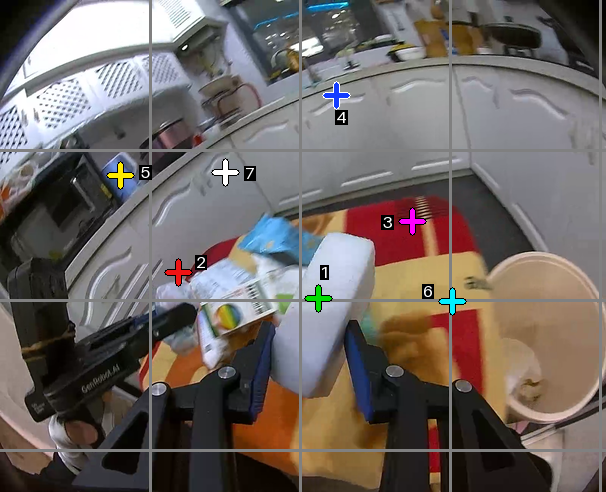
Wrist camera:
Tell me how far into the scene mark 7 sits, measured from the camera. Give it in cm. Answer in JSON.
{"value_cm": 119.7}
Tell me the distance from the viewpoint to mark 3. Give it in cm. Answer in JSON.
{"value_cm": 32.1}
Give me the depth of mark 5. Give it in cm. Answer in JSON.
{"value_cm": 79.2}
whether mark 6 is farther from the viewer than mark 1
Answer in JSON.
{"value": true}
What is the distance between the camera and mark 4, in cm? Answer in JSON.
{"value_cm": 98.0}
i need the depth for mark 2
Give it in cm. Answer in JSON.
{"value_cm": 84.0}
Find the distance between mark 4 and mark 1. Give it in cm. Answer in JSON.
{"value_cm": 128.2}
